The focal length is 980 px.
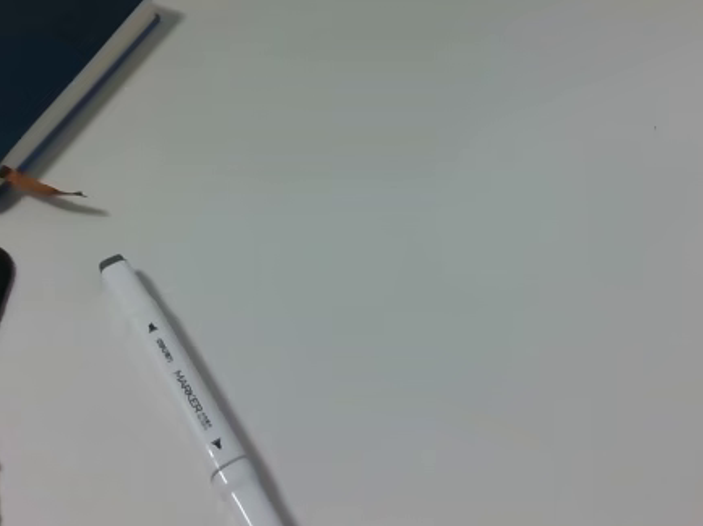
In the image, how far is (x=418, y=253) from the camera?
45.0 cm

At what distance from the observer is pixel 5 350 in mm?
424

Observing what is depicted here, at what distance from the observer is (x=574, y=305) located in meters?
0.432

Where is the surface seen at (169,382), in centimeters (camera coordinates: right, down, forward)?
(-7.2, 4.8, 39.4)

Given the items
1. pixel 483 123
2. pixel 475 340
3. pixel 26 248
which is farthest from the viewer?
pixel 483 123

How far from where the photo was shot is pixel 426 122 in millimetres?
499

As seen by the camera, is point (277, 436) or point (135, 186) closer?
point (277, 436)

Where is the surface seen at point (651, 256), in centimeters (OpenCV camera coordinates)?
(13.5, -0.3, 44.7)

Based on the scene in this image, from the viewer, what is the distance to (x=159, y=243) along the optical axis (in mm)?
456

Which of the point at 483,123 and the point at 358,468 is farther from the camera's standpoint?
the point at 483,123

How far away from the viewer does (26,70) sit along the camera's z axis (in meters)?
0.501

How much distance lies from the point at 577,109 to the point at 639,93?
3.5cm

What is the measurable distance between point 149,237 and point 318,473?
143 millimetres

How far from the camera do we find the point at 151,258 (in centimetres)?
45.1

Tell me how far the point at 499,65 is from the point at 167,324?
232 millimetres

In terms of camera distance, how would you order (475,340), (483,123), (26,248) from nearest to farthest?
(475,340), (26,248), (483,123)

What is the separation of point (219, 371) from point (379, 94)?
179 millimetres

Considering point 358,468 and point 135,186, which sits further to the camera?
point 135,186

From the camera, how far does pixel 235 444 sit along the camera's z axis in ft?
1.244

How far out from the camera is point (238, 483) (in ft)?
1.215

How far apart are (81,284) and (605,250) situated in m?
0.237

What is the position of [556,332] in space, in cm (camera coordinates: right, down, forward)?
(8.7, 3.0, 42.4)

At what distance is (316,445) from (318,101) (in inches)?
7.67
